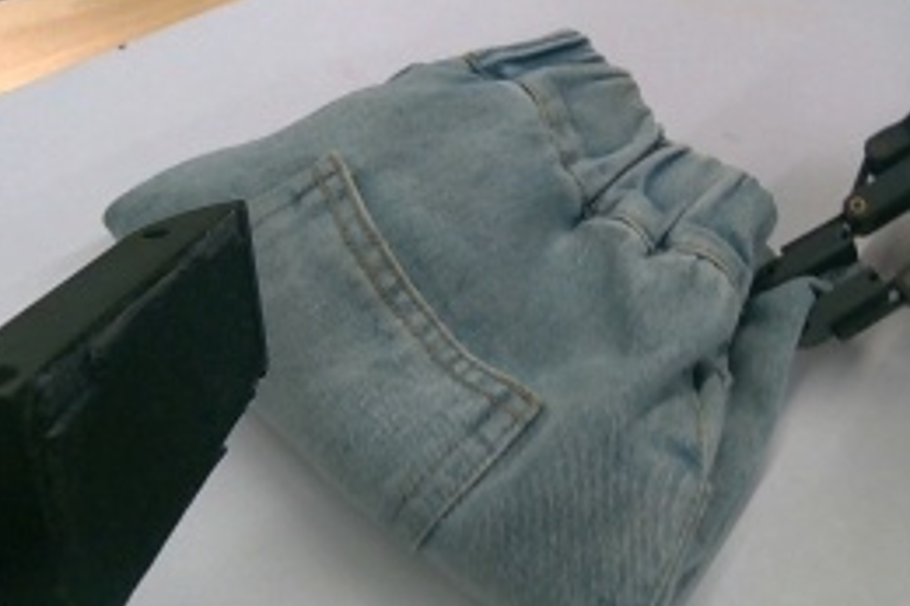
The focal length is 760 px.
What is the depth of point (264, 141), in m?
0.23
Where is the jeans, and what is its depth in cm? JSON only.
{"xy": [523, 383], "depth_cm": 19.8}
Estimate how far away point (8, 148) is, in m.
0.29
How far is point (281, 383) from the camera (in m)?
0.19
